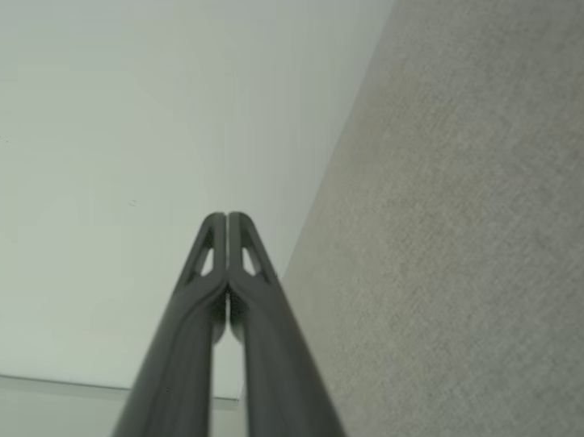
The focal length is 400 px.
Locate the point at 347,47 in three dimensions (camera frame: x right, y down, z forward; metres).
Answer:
(0.078, -0.244, 0.574)

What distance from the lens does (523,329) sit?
18.0cm

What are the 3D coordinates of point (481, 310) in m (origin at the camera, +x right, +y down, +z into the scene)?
(0.086, 0.043, 0.201)

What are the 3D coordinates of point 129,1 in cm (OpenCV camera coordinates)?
(-21.7, -29.6, 49.3)

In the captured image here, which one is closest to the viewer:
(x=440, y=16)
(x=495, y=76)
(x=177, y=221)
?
(x=495, y=76)

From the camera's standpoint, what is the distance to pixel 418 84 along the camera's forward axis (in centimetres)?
28.3

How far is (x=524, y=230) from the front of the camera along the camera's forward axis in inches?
7.30

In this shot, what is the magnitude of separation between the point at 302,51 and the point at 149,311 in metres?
0.61

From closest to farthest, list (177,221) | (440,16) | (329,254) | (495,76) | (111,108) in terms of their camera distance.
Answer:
(495,76) < (440,16) < (329,254) < (111,108) < (177,221)

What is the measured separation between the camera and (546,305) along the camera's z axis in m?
0.17

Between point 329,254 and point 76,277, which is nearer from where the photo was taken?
point 329,254

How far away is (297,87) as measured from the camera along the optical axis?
59.7 centimetres

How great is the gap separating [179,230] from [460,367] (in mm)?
591

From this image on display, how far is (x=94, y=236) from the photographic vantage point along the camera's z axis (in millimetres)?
704

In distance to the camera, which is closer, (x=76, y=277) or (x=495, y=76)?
(x=495, y=76)

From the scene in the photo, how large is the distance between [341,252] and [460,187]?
0.15m

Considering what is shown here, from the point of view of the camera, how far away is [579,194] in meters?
0.17

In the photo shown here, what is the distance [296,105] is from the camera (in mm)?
612

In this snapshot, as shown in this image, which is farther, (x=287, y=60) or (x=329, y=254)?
(x=287, y=60)

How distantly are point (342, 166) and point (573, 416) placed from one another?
0.27 meters

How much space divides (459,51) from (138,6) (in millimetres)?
440

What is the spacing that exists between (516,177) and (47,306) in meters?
0.88

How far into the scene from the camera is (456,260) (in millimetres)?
221
